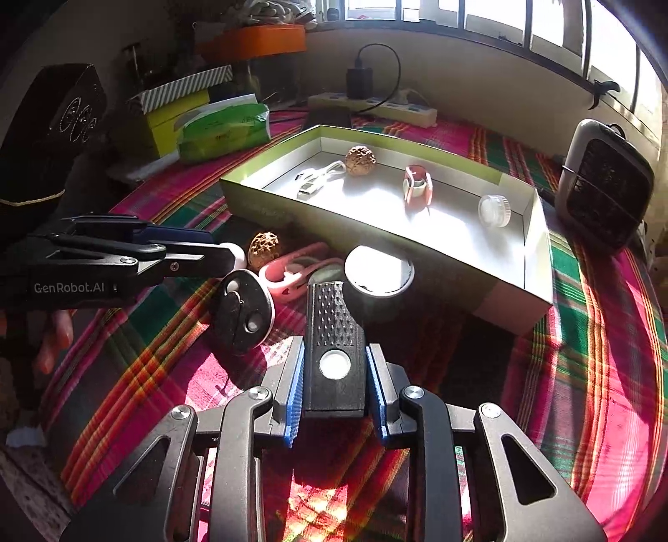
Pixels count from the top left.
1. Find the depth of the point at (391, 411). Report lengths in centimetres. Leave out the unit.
7.2
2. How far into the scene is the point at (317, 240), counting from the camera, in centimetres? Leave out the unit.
16.5
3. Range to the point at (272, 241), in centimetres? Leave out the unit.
15.0
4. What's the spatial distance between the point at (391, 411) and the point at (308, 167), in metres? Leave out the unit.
0.246
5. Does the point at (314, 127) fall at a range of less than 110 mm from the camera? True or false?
False.
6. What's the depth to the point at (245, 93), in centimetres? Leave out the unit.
44.5
